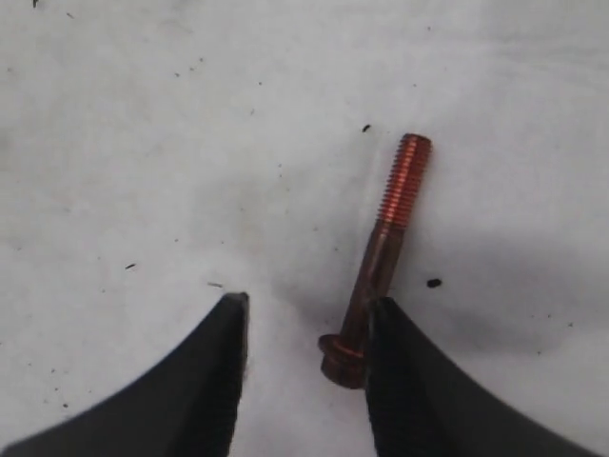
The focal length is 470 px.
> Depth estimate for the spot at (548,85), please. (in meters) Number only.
0.132
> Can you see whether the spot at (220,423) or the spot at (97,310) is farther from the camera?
spot at (97,310)
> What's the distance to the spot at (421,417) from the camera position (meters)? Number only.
0.075
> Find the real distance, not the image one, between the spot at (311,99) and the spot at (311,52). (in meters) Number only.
0.013
